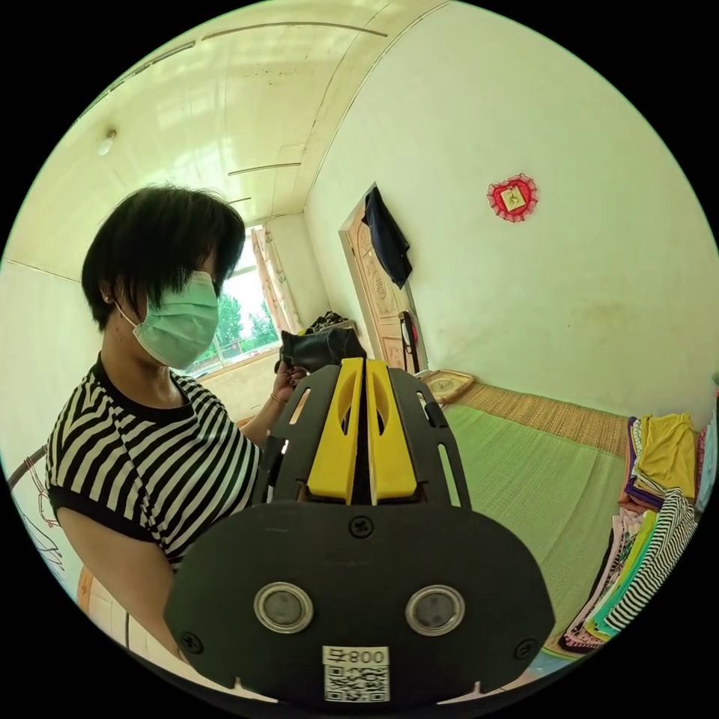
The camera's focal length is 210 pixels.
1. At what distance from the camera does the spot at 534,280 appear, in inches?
The camera is 34.4 inches from the spot at 534,280.
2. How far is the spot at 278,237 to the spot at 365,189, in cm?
I get 240.0 centimeters.
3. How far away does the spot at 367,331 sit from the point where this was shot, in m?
Close to 3.105 meters.
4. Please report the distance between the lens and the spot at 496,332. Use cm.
The spot at 496,332 sits about 125.3 centimeters away.
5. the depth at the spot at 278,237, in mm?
Its depth is about 3380 millimeters.
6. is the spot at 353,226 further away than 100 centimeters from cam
Yes
